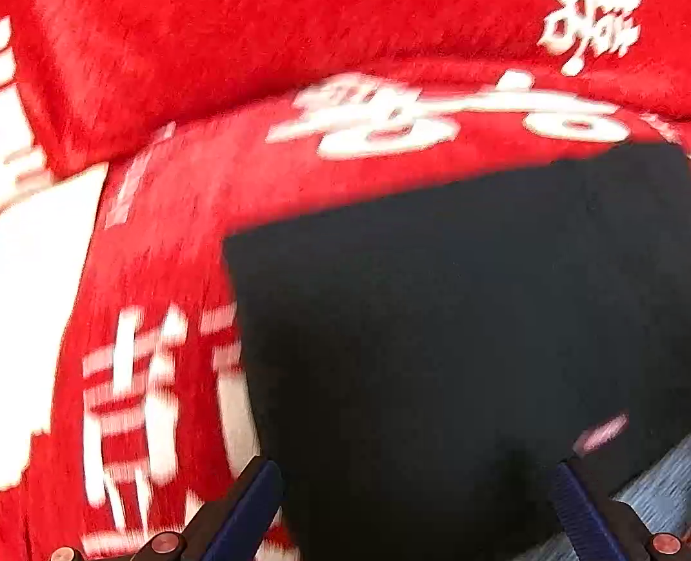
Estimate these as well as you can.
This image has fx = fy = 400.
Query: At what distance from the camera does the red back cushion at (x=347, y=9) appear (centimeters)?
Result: It's roughly 35.1 cm from the lens.
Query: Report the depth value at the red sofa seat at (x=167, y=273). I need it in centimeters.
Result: I'd say 25.9 cm.
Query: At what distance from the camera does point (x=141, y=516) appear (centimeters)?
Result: I'd say 16.6 cm.
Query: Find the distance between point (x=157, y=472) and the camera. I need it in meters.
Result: About 0.177 m.
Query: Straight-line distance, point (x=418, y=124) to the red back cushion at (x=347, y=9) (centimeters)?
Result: roughly 16.2 cm
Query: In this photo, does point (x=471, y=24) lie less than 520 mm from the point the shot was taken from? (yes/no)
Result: Yes
